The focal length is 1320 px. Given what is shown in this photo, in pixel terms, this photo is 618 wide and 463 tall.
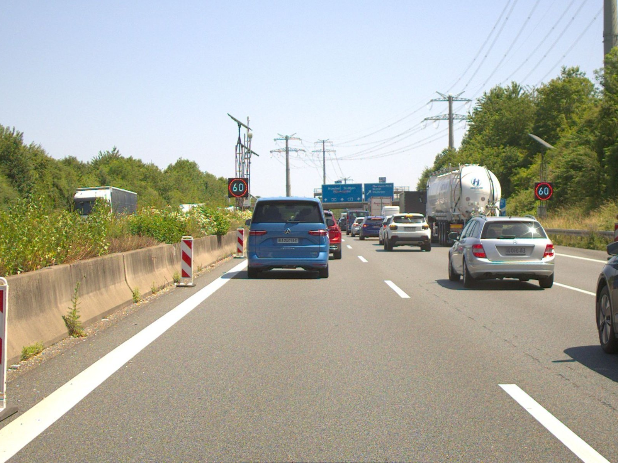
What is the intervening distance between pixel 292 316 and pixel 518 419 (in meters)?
9.39

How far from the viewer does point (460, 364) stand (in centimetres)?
1325

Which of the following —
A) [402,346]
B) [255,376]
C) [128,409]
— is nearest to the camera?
[128,409]

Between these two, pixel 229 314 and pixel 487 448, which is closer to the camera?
pixel 487 448

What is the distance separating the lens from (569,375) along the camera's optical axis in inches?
483

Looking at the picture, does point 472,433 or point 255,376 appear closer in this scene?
point 472,433

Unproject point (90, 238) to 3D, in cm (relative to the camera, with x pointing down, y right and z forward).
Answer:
(10, -314, 1901)

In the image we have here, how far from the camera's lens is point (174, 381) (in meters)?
11.7

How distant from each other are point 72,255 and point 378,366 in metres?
5.54

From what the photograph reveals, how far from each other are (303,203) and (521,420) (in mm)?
20455

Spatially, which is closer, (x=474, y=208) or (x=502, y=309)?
(x=502, y=309)

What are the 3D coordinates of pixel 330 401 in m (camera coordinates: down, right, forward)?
(1.35, 0.17, 10.56)

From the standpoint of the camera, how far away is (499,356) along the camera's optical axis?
13.9 m

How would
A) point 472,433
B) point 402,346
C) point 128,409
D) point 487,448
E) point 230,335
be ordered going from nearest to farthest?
point 487,448 → point 472,433 → point 128,409 → point 402,346 → point 230,335

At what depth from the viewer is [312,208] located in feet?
98.1

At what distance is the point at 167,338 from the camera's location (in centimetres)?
1571

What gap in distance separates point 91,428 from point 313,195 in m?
21.3

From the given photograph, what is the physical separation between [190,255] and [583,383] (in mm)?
15506

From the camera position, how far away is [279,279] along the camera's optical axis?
2883 cm

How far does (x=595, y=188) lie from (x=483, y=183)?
20750 mm

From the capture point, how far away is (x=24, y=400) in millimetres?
10230

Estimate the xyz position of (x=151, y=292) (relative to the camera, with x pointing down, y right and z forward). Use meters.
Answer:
(1.02, -2.64, 22.25)

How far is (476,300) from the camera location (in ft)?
73.9
